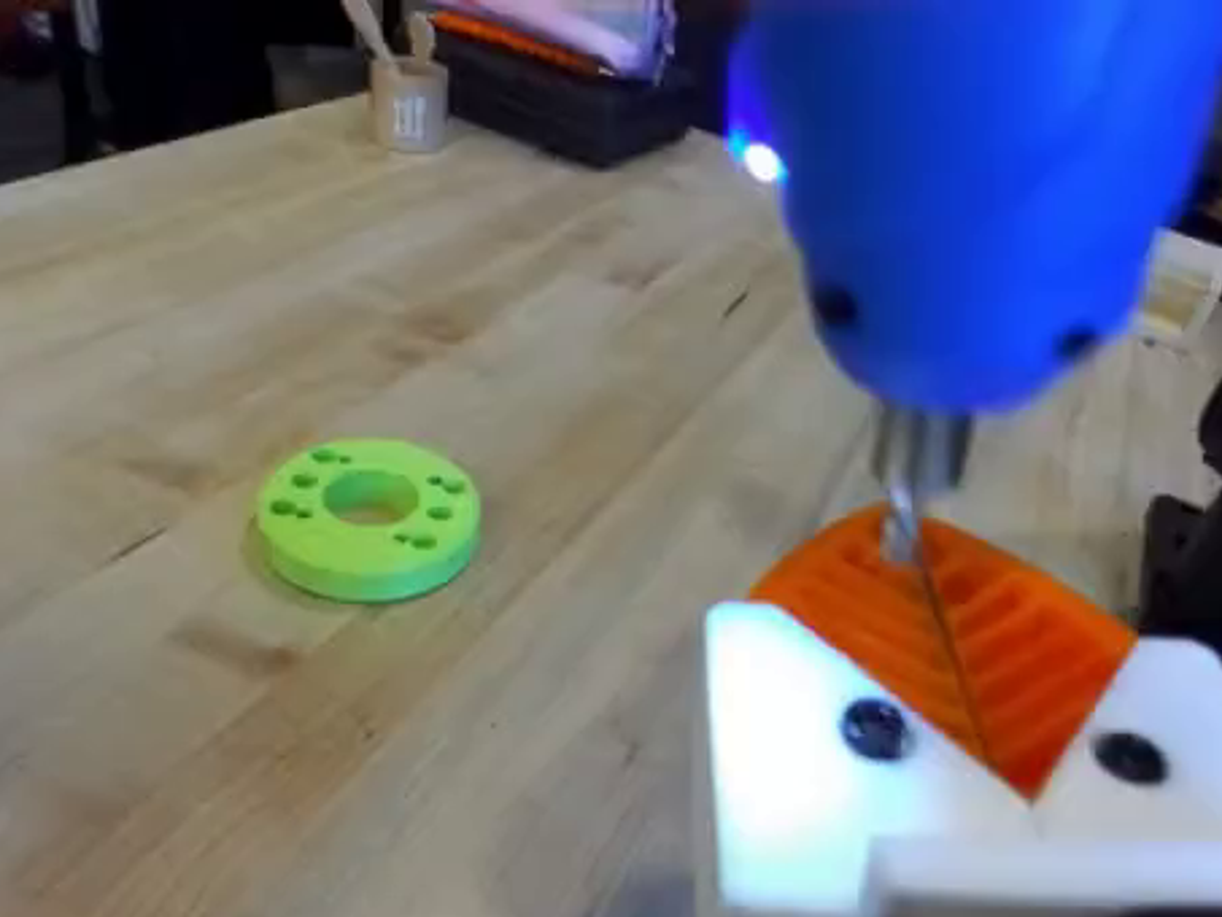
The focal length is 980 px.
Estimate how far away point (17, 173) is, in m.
2.402
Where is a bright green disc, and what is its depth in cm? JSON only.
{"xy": [368, 508], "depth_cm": 42.9}
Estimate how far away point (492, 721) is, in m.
0.357
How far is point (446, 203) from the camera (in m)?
0.724
